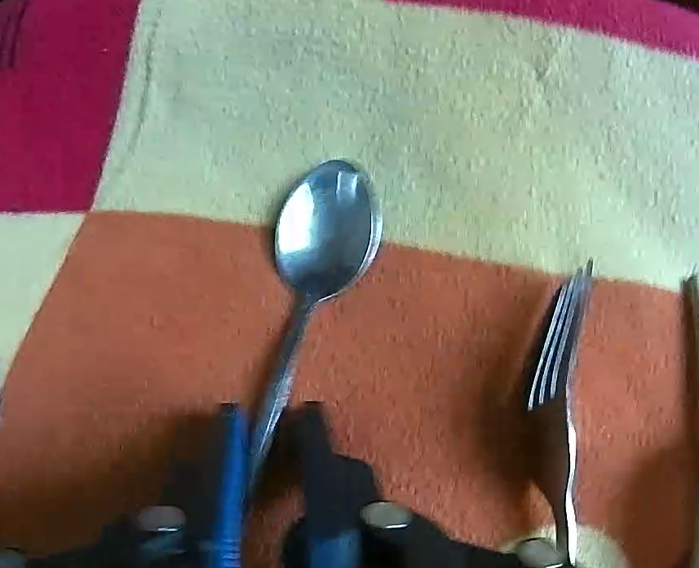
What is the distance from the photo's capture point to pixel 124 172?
0.539ft

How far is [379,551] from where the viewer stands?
7.6cm

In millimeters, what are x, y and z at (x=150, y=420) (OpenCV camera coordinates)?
(-54, 38, 128)

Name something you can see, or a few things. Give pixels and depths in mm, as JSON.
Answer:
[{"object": "steel fork", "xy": [560, 360], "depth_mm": 124}, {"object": "metal spoon", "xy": [324, 230], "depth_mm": 151}, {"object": "checked blanket", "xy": [499, 91], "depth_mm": 148}]

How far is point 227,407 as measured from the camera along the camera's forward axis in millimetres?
118

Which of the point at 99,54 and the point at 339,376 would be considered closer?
the point at 339,376

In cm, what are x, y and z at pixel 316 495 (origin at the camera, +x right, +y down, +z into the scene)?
(-0.5, 3.9, 8.8)

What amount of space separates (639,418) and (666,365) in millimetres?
20

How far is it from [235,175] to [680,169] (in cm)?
15.3

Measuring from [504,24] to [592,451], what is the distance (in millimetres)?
132

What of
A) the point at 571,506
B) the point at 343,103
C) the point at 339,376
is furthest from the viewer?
the point at 343,103

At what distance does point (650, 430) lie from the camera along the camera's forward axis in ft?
0.39

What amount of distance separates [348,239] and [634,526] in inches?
4.62

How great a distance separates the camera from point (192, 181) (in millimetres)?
161

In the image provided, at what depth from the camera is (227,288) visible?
0.483 ft

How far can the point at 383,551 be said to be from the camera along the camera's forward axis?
76 mm

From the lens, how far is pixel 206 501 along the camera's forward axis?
8.2cm

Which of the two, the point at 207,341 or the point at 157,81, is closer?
the point at 207,341
